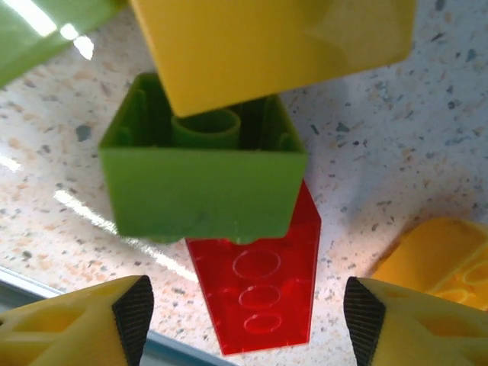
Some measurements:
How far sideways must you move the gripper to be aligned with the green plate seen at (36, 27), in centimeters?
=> I'd say 2.3 cm to the left.
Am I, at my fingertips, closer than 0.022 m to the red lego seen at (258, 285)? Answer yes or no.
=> yes
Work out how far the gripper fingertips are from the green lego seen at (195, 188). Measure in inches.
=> I estimate 2.3 in.
